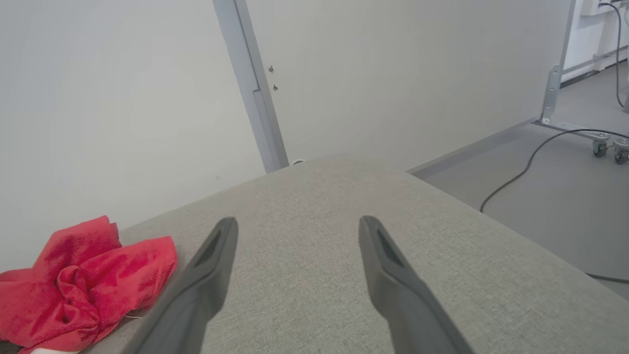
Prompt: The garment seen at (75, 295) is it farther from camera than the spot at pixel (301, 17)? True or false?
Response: False

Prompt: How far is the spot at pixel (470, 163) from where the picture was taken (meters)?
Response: 1.077 m

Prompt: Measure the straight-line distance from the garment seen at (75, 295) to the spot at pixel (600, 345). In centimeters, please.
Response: 37.2 cm

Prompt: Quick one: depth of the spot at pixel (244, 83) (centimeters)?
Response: 59.0 cm

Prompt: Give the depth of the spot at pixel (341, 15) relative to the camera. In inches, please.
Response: 26.8 in

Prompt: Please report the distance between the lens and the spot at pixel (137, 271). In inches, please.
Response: 10.2 in

